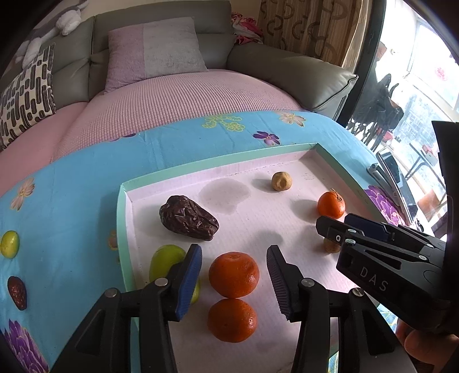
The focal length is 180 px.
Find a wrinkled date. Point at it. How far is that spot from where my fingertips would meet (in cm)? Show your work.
Where the fingertips would meet: at (232, 248), depth ≈ 13.1 cm
Wrinkled date: at (182, 215), depth ≈ 14.9 cm
Ahead = object depth - fingertip depth = 14.9 - 13.1 = 1.8 cm
Right of the fingertips ≈ -4.3 cm
Down from the fingertips ≈ -2.3 cm
Distance = sqrt(ahead^2 + right^2 + down^2) = sqrt(1.8^2 + (-4.3)^2 + (-2.3)^2) = 5.2 cm
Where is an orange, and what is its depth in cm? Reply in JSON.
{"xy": [233, 273], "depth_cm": 11.9}
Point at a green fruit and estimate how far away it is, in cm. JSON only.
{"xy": [168, 255], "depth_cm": 11.9}
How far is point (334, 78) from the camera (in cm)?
42.4
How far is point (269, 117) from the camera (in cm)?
35.0
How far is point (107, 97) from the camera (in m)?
0.391
